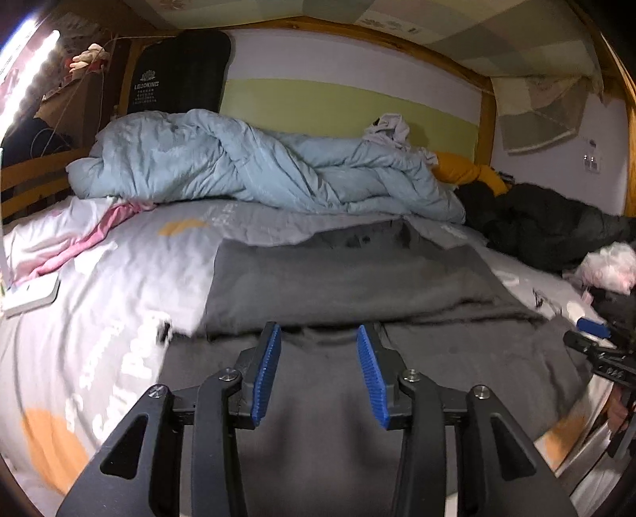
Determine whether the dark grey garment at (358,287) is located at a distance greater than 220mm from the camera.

Yep.

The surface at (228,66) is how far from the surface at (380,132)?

Around 792mm.

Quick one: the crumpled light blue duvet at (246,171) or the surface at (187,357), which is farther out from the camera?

The crumpled light blue duvet at (246,171).

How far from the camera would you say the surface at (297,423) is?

Around 159mm.

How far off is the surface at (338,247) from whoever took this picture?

Around 470mm.

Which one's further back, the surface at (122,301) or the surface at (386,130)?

The surface at (386,130).

